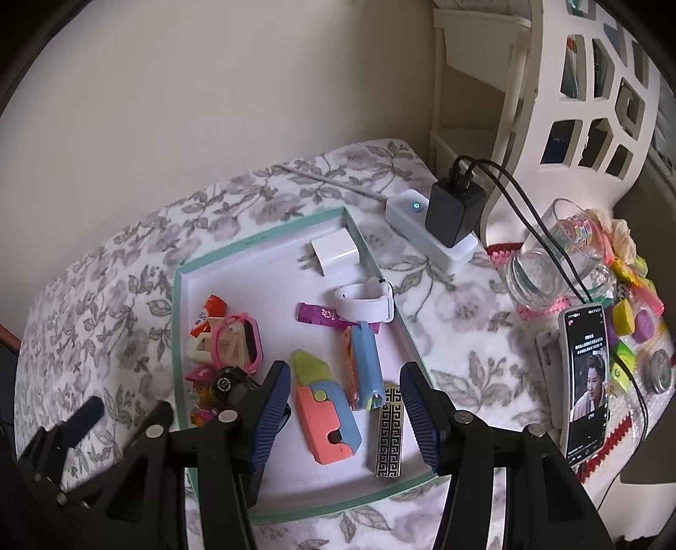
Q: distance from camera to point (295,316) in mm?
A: 266 mm
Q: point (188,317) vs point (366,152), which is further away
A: point (366,152)
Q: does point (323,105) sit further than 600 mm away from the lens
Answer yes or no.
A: no
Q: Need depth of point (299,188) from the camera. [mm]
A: 373 mm
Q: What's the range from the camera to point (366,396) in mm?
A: 186 mm
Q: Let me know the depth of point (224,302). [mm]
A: 269 mm
